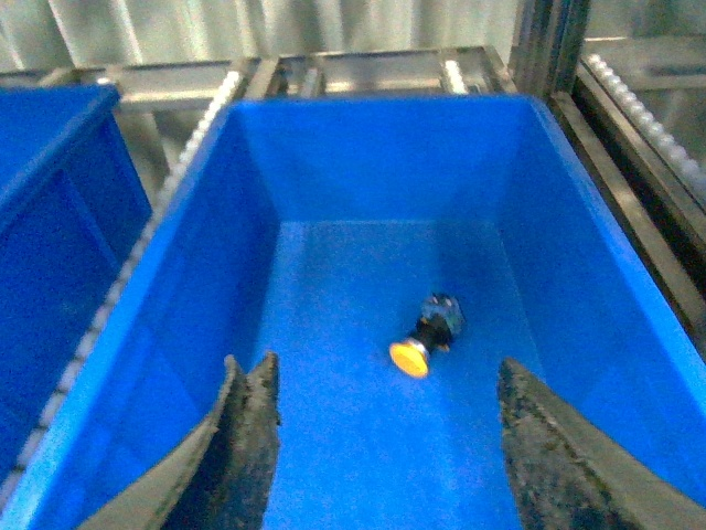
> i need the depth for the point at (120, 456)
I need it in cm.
25.4 centimetres, roughly.
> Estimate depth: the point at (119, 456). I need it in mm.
Close to 253 millimetres.
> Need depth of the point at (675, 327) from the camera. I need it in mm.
Approximately 254 millimetres.
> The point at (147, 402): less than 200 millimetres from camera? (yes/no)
No.
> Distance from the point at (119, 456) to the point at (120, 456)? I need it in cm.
roughly 0.1 centimetres
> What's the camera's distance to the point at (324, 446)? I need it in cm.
Roughly 38.0 centimetres from the viewpoint.
